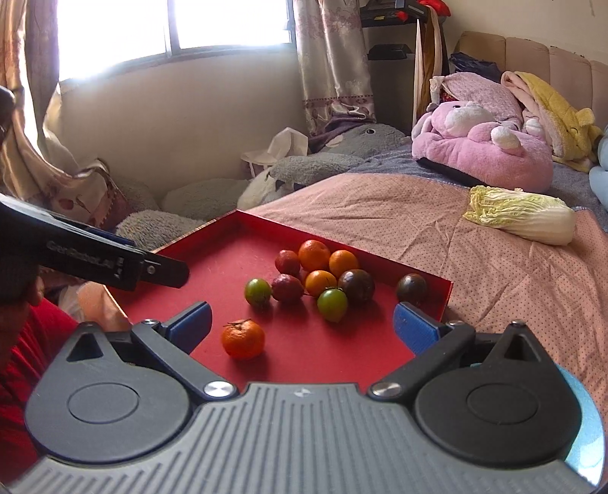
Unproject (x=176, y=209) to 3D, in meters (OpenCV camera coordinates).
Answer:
(-0.488, -0.110, 1.018)

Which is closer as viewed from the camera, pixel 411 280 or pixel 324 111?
pixel 411 280

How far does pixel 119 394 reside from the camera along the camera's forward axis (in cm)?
4.6

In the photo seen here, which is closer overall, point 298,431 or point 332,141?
point 298,431

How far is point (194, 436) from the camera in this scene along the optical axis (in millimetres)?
40

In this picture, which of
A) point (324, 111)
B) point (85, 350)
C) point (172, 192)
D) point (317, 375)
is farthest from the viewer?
point (324, 111)

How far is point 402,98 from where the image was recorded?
1741mm

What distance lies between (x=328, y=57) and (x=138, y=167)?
114.7 centimetres

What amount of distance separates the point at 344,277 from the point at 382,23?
5.617 ft

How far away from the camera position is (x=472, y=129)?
0.516 m

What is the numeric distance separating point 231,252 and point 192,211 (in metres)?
0.733

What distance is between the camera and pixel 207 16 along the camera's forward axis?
104.6 centimetres

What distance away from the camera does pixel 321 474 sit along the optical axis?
0.109 ft

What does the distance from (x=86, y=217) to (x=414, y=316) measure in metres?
0.952

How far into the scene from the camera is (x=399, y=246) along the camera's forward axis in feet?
1.274

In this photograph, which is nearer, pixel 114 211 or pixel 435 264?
pixel 435 264

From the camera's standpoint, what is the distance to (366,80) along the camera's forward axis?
1361mm

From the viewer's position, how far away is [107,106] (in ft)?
2.781

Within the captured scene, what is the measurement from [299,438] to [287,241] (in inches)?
14.04

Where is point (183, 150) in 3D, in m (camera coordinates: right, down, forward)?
(-0.540, -0.398, 1.160)

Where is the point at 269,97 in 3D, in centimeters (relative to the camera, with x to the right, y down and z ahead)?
(-18.2, -75.8, 139.5)

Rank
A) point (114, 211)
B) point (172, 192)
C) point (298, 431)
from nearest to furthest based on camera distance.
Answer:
1. point (298, 431)
2. point (114, 211)
3. point (172, 192)

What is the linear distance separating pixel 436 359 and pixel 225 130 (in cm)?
140.2
